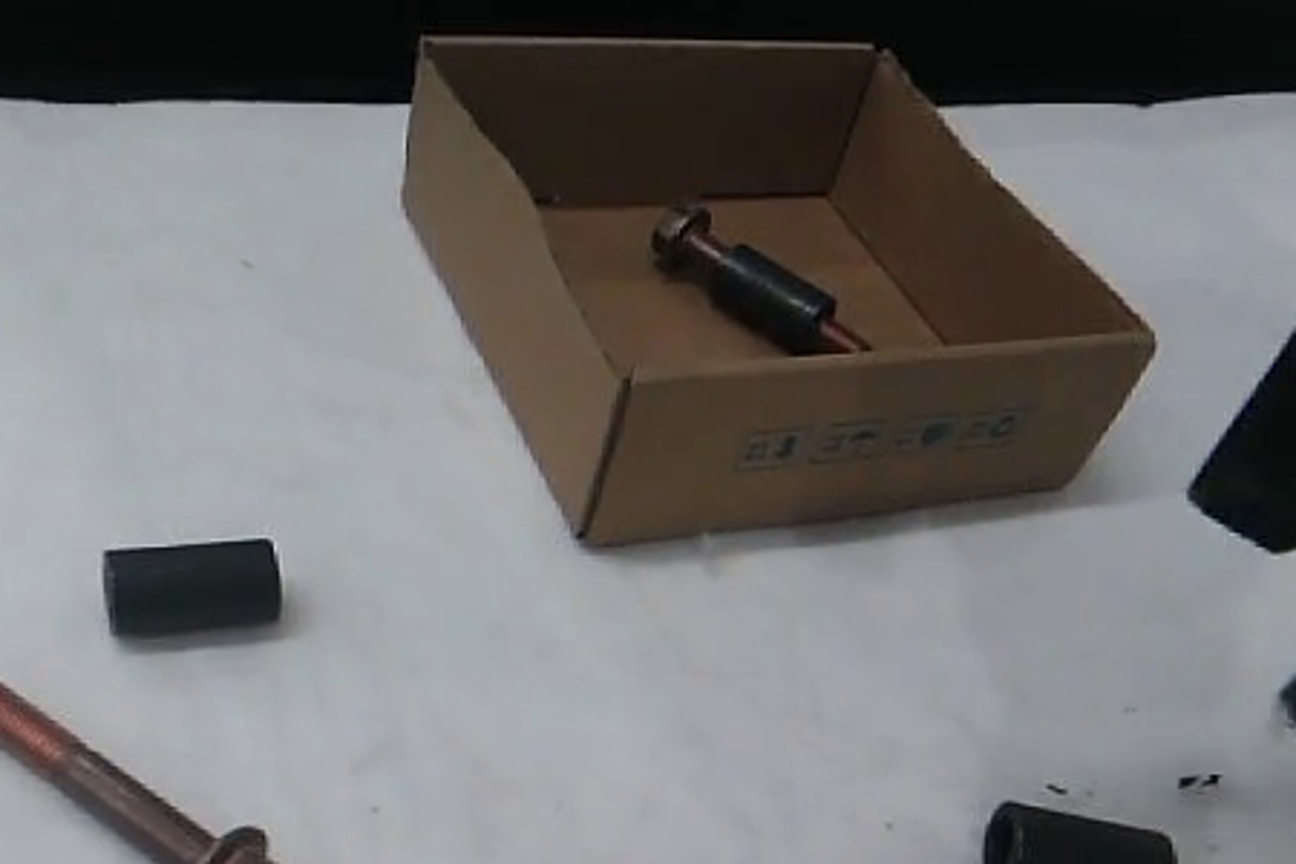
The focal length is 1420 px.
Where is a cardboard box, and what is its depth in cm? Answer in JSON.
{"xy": [666, 424], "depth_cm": 30.5}
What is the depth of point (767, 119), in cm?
43.5
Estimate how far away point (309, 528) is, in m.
0.314
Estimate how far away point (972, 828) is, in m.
0.296
